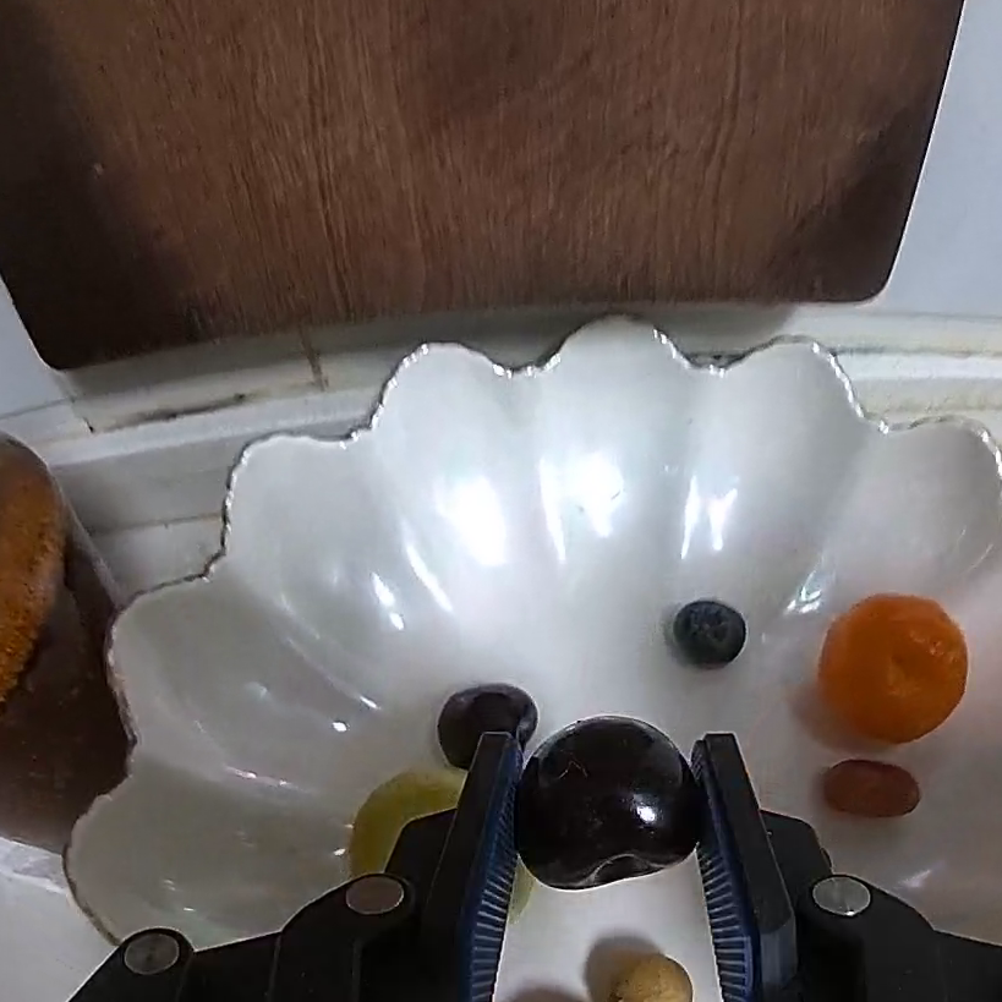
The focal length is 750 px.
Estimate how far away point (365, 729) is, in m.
0.214
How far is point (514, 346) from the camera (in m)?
0.244
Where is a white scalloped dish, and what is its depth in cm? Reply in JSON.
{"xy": [565, 516], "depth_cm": 25.1}
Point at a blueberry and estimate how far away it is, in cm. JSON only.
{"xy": [708, 633], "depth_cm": 22.7}
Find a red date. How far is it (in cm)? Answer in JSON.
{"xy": [870, 788], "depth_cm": 20.1}
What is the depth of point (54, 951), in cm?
17.5
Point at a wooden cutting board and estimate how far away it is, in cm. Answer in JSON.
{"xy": [431, 15], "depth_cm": 13.1}
